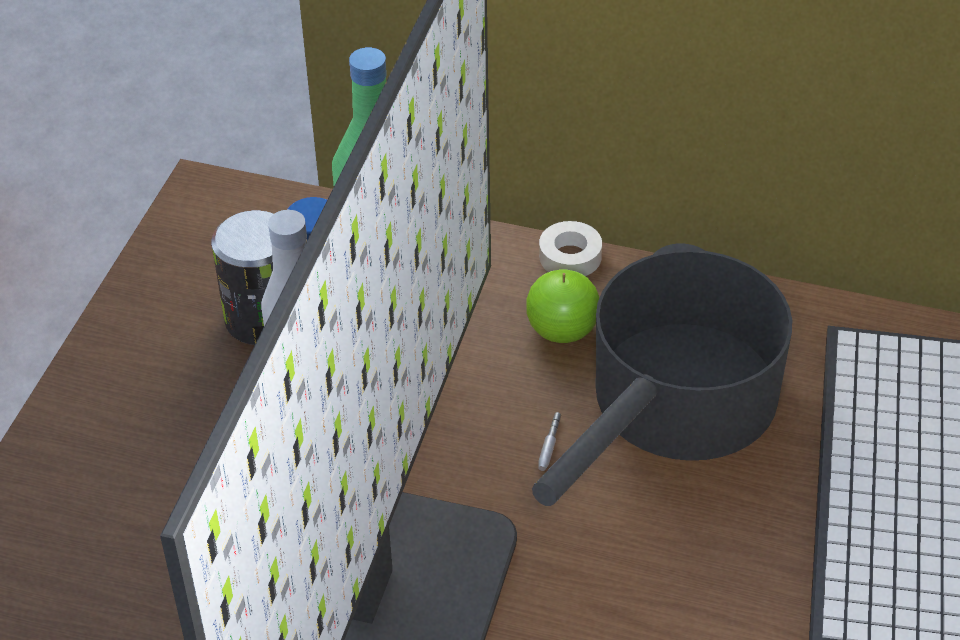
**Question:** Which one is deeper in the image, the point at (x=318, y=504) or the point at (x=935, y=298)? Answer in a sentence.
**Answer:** I'd go with the point at (x=935, y=298).

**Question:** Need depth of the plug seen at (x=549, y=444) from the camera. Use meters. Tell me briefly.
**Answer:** Somewhere near 1.61 m.

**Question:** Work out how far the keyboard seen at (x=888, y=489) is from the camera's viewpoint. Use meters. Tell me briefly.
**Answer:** About 1.56 m from the camera.

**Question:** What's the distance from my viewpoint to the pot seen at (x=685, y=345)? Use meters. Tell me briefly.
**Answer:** Roughly 1.70 m.

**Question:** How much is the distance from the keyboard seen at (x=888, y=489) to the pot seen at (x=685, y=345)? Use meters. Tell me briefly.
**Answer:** Best guess: 0.24 m.

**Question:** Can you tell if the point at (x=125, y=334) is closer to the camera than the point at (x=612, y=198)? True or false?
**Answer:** True

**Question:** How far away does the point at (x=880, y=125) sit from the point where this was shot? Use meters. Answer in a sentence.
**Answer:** The point at (x=880, y=125) sits about 2.05 m away.

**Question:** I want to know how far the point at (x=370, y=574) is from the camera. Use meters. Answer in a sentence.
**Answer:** The point at (x=370, y=574) sits about 1.45 m away.

